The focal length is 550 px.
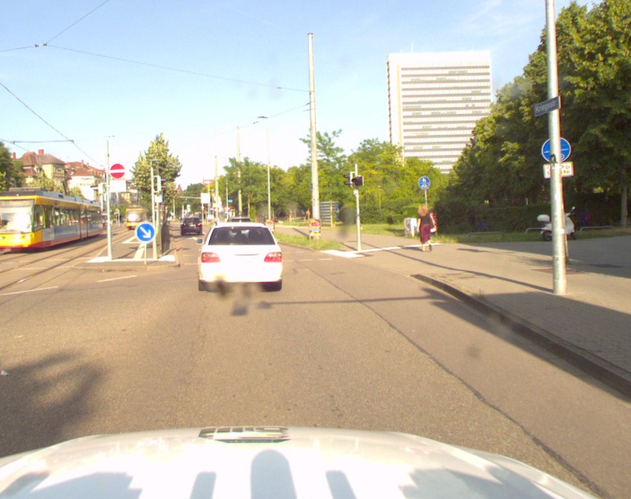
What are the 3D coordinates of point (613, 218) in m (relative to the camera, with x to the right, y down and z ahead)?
(14.67, -1.63, 30.19)

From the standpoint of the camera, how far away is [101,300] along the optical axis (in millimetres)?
9889

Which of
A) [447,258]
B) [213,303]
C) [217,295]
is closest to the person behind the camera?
[213,303]

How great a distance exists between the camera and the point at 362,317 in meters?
8.47

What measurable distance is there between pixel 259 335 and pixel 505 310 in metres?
3.49

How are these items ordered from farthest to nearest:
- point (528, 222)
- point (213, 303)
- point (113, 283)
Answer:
point (528, 222)
point (113, 283)
point (213, 303)

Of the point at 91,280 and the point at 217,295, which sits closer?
the point at 217,295

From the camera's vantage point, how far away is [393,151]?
266 ft

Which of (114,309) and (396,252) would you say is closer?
(114,309)

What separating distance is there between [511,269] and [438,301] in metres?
3.73

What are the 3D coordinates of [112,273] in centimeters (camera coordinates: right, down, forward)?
(-569, 67, 1453)

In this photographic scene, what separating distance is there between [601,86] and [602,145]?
274 centimetres

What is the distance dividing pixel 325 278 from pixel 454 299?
422 cm

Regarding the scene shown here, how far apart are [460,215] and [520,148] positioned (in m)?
6.89

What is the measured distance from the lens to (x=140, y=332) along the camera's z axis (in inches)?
281

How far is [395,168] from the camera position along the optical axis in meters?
81.3

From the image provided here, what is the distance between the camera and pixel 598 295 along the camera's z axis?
8968 mm

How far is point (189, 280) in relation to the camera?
1329cm

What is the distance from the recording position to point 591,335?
643 centimetres

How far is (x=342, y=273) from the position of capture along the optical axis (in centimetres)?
1466

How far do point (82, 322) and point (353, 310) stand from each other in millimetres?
4220

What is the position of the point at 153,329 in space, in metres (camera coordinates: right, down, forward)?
(-2.25, 1.08, 7.33)

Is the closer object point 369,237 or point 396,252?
point 396,252
